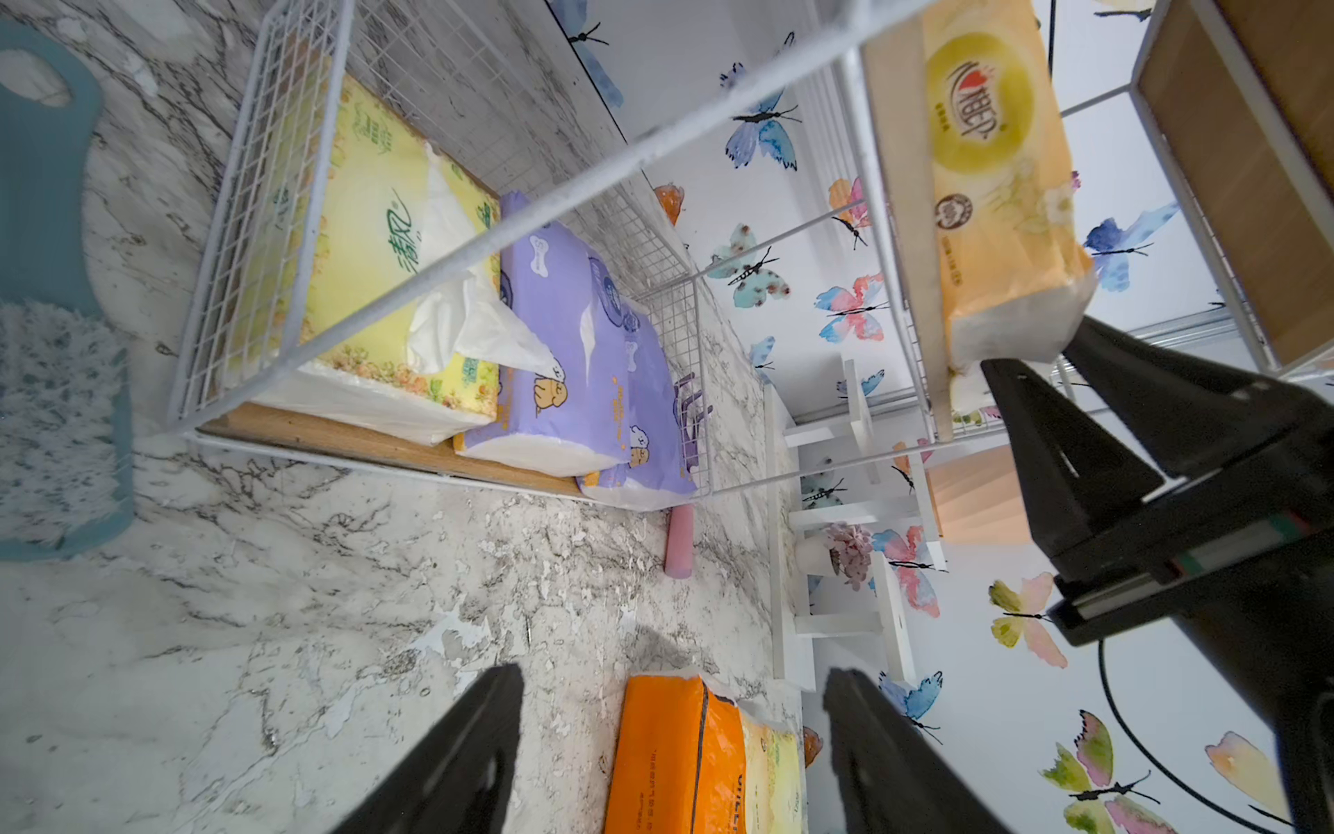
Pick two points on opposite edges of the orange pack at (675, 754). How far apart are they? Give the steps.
Actual span ≈ 9.5 cm
Edges: (615, 754), (745, 754)
Apparent span = 745 - 615 = 130 px
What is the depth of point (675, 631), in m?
0.438
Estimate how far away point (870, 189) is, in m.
0.102
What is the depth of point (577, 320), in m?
0.272
